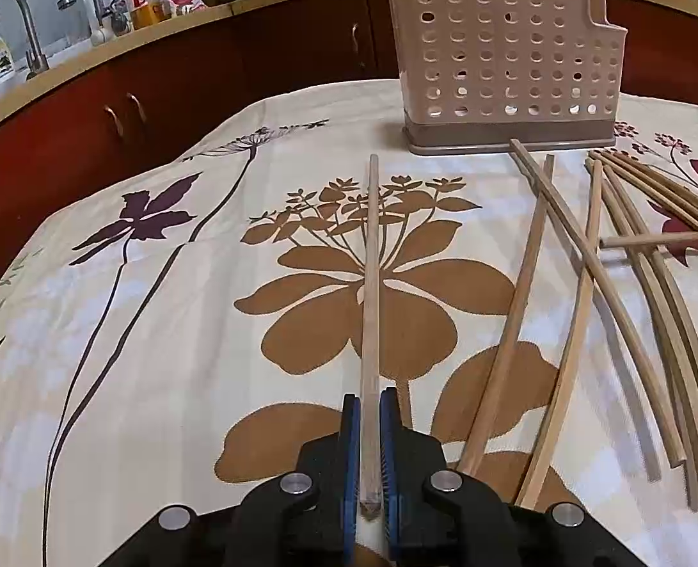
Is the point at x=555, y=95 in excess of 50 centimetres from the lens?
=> No.
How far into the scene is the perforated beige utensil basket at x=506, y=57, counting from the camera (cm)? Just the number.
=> 22.2
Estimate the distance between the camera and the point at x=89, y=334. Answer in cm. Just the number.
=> 19.4
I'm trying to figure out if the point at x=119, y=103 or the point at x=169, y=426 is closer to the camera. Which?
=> point at x=169, y=426
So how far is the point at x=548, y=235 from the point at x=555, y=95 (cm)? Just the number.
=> 13.6
